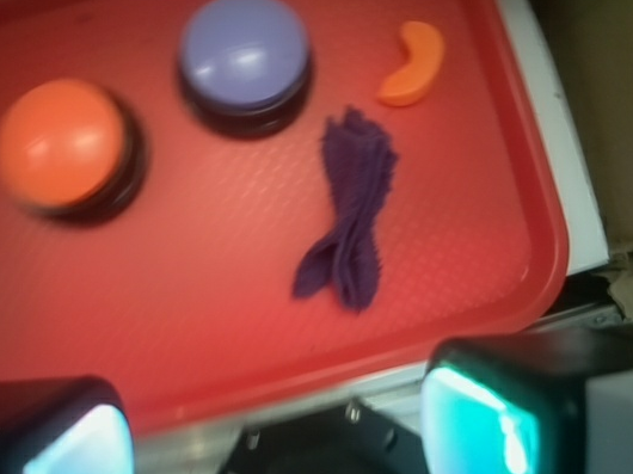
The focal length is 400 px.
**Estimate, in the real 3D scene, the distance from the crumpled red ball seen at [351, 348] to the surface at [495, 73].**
I can't see the crumpled red ball here.

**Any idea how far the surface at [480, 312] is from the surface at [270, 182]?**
0.162 metres

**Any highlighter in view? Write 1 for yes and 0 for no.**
0

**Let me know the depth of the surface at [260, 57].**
0.223 metres

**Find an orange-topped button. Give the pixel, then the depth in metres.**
[60, 146], 0.206 metres

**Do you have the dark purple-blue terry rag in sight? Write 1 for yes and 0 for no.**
1

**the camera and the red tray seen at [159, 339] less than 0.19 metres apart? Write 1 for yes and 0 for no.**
0

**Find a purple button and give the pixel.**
[244, 55]

